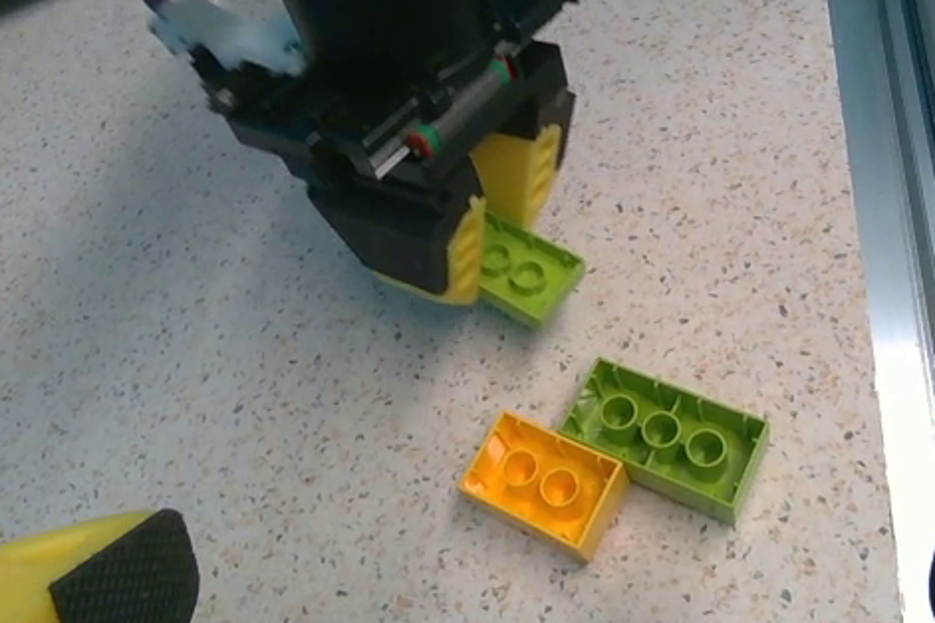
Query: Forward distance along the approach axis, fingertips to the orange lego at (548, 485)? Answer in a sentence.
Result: The forward offset of the orange lego at (548, 485) from the gripper's fingertips along the approach axis is 13.2 centimetres.
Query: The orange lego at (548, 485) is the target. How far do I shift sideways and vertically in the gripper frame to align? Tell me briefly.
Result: The gripper should go 0.5 centimetres left and 10.8 centimetres down.
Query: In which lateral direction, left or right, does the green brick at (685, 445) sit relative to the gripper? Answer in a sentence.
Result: To center on the green brick at (685, 445), the arm must translate right.
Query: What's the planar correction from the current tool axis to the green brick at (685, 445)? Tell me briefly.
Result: The gripper should go 4.0 centimetres right and 9.2 centimetres down.
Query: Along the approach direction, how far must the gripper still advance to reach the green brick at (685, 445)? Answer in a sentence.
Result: Ignoring sideways offset, the green brick at (685, 445) is ahead of the fingertips along the approach axis by 13.4 centimetres.
